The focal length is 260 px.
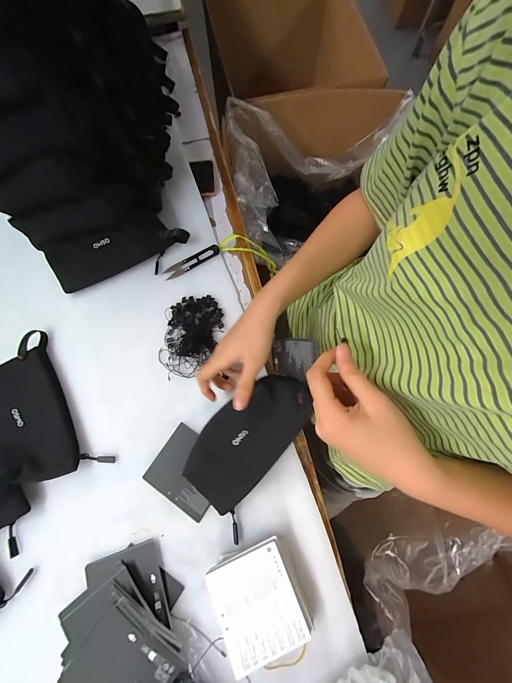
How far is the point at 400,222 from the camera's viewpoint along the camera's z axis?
0.226m

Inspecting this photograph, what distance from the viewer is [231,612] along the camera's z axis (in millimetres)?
301

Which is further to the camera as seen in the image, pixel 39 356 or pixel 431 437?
pixel 39 356

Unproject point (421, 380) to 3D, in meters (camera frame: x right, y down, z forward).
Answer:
(0.141, 0.033, 0.224)

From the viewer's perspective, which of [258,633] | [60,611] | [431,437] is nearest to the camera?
[431,437]

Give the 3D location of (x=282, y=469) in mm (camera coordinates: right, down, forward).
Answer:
(38, 179, 366)

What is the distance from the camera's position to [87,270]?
430mm

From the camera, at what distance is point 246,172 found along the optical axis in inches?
27.92

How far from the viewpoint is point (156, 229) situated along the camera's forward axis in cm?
42.7

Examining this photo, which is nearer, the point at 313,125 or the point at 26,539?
the point at 26,539

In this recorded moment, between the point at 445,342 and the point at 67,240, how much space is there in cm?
49.5

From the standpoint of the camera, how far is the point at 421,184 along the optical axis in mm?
214

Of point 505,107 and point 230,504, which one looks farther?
point 230,504

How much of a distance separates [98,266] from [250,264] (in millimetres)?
253

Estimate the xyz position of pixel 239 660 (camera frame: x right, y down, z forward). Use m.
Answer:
(-0.018, 0.350, 0.288)

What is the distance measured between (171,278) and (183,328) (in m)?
0.095

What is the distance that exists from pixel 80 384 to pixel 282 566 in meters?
0.372

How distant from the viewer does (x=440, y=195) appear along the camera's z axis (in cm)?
19.5

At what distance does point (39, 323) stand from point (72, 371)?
0.106 metres

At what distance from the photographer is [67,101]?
306 mm

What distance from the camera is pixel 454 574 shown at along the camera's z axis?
18.42 inches

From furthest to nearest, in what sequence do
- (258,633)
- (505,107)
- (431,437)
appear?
(258,633) > (431,437) > (505,107)
